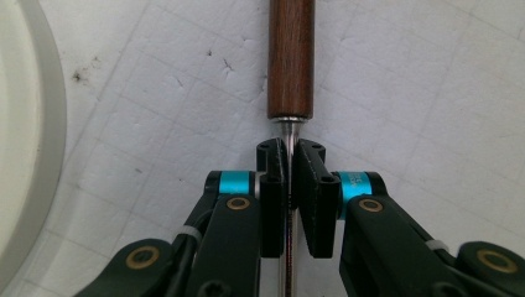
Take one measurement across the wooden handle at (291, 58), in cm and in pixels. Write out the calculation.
Physical size ≈ 1.4 cm
Edges: (269, 58), (313, 59)
Size in pixels = √((313 − 269)² + (59 − 58)²) = 44 px
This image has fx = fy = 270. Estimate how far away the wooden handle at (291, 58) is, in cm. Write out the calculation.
Depth = focal length × physical size / size in pixels = 270 × 1.4 / 44 = 8.6 cm
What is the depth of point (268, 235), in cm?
7.8
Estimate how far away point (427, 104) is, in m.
0.116
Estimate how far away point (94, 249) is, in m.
0.103
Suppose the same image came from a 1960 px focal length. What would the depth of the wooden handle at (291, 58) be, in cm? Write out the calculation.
Depth = focal length × physical size / size in pixels = 1960 × 1.4 / 44 = 62.4 cm
